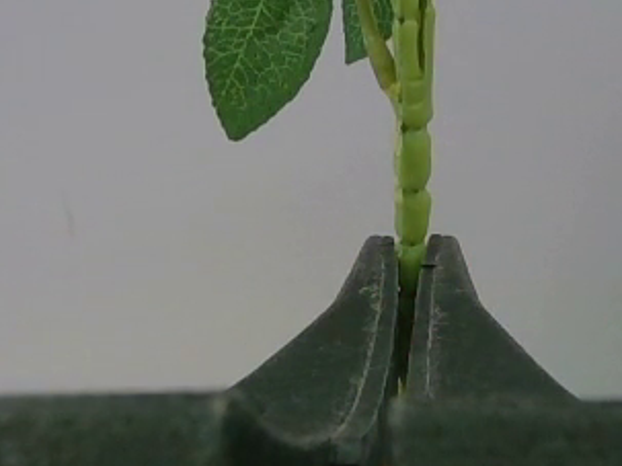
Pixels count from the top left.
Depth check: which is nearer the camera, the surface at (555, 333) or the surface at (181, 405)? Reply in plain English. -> That would be the surface at (181, 405).
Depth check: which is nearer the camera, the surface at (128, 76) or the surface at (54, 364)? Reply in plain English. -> That would be the surface at (128, 76).
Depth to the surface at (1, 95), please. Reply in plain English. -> I'd say 41.3 cm.
